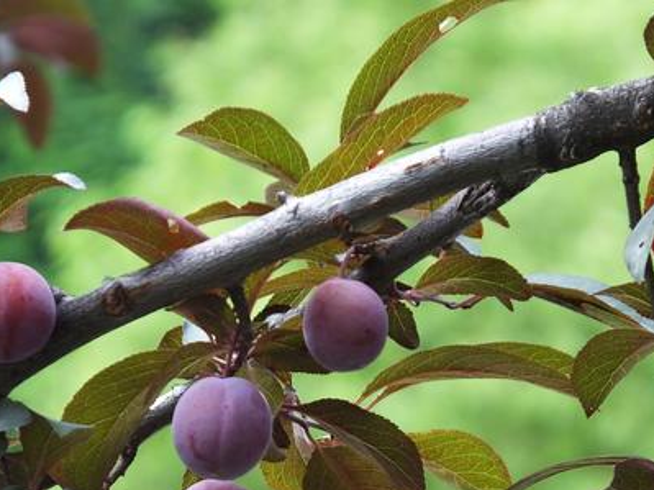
What's the distance to the plum seen at (x=222, y=426) from the camera position? I need it in cm.
Answer: 59.1 centimeters from the camera.
Is the unripe plum seen at (x=5, y=312) less than 100 centimeters away from where the picture was taken?
Answer: Yes
The green leaf seen at (x=477, y=367) is how far from the camera? I need it in cm.
Answer: Roughly 65.1 centimeters from the viewpoint.
